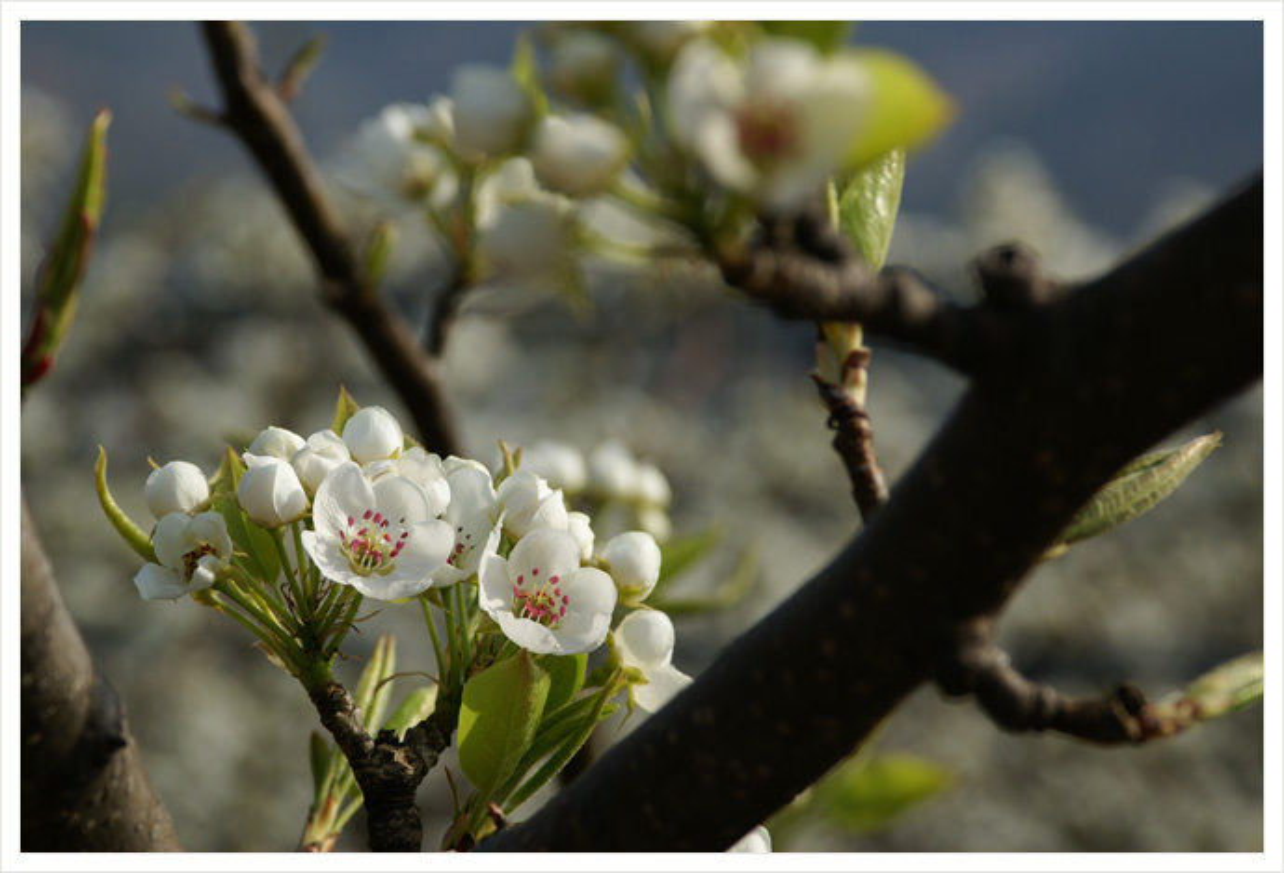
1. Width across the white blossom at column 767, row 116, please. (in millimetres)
About 28 mm across.
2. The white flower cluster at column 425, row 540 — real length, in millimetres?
About 115 mm, I think.
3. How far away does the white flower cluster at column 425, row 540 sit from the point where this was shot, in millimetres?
The white flower cluster at column 425, row 540 sits about 374 mm away.
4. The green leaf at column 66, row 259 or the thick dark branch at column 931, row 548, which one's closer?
Closer: the thick dark branch
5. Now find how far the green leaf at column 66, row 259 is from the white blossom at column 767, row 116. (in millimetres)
Estimated: 179 mm.
